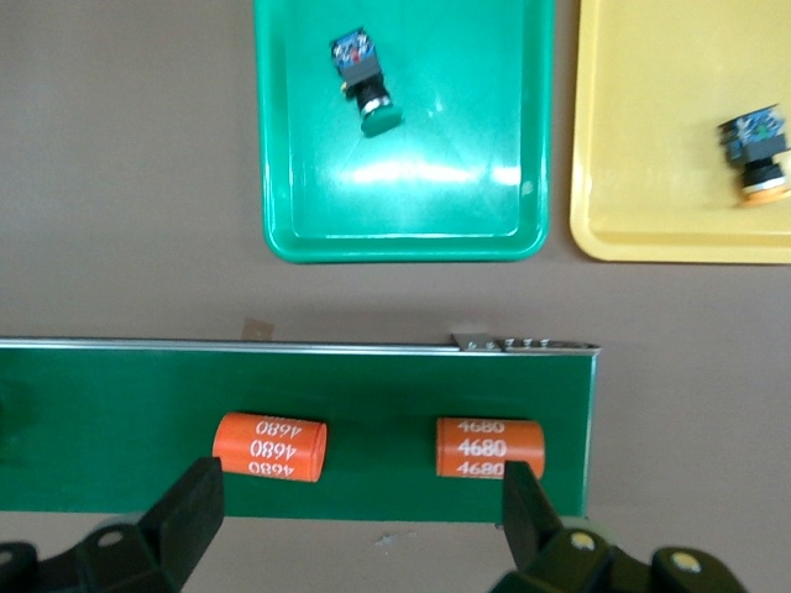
[request] In the picture, is moving to the yellow tray @ column 671, row 68 from the centre a move towards or away from the left edge?
[reply] away from
[request] Would the horizontal pixel coordinate of the centre be larger than that of the yellow tray @ column 671, row 68?
[reply] no
